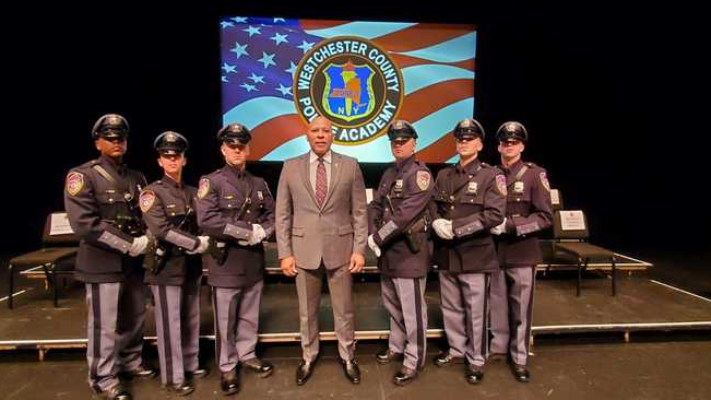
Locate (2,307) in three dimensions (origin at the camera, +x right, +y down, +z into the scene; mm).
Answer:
(-3318, 1008, 3409)

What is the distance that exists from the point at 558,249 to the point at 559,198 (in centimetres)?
95

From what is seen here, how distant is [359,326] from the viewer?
9.84 ft

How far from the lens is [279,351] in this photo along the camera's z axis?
2940mm

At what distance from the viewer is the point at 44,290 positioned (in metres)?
3.90

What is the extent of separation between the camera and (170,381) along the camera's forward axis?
237 cm

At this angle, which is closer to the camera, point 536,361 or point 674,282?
point 536,361

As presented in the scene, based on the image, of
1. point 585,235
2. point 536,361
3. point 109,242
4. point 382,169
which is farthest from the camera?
point 382,169

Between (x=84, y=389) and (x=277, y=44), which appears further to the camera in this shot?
(x=277, y=44)

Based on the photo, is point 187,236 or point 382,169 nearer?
point 187,236

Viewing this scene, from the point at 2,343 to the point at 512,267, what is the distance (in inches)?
152

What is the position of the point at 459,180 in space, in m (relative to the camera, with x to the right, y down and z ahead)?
(0.73, -0.14, 2.50)

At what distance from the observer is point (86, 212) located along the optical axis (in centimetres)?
217

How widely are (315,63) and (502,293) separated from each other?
12.1ft

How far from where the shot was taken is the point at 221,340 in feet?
7.99

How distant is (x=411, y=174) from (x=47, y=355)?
3167mm

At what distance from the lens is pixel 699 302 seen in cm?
348

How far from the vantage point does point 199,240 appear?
7.50ft

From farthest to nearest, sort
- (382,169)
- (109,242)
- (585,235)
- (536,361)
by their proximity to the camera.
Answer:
(382,169) > (585,235) > (536,361) > (109,242)

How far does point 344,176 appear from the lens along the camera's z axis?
2.35 metres

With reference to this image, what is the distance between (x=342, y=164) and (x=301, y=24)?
10.7ft

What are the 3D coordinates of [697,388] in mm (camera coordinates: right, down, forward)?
(2313, 1271, 2407)

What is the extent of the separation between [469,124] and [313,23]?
329 centimetres
